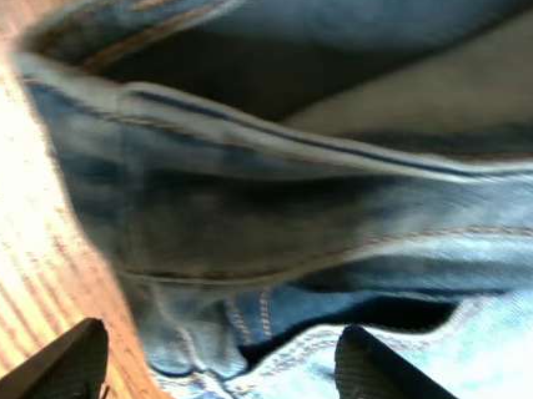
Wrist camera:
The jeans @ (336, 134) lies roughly 0.05 meters from the fingertips.
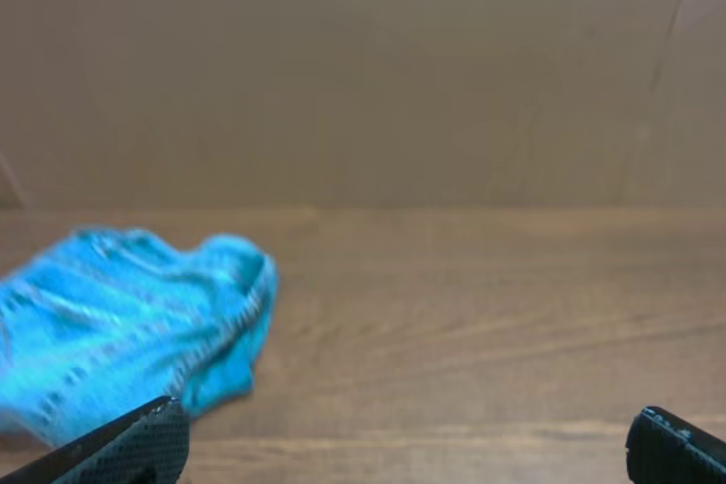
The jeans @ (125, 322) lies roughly 0.33 meters from the fingertips.
